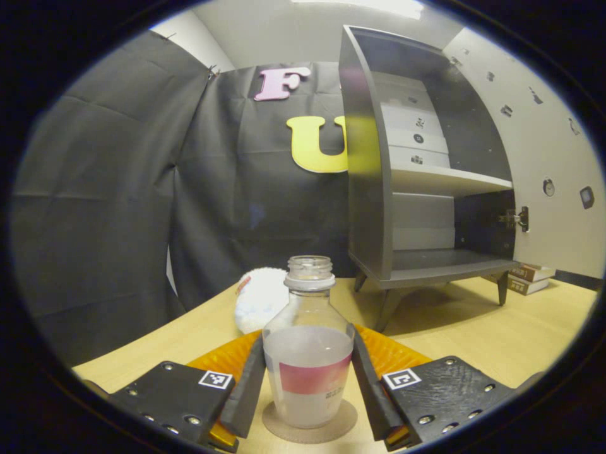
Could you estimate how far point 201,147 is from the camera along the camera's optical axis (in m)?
0.765

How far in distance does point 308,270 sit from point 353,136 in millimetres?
503

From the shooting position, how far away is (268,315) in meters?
0.291

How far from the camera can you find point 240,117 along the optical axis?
2.571ft

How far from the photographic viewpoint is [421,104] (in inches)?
22.03

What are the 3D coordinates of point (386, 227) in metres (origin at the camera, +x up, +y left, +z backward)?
(-0.001, -0.128, -0.289)

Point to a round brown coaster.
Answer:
[310,432]

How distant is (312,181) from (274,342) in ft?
2.295

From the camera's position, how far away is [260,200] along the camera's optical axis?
75.0cm

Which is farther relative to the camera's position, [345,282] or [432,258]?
[345,282]

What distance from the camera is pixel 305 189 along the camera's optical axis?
744 mm

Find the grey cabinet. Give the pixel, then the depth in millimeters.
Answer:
[368,177], 373 millimeters

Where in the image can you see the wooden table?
(473, 328)

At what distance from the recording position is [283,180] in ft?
2.450

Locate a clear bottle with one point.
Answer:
[308, 352]

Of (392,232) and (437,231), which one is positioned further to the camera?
(437,231)

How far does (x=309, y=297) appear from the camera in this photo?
11.4 centimetres

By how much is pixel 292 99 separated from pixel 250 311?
3.260 ft

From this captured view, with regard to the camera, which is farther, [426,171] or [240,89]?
[240,89]

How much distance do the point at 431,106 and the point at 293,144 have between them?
2.054 ft

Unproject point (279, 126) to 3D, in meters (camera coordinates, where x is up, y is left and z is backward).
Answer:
(0.498, 0.105, -0.774)
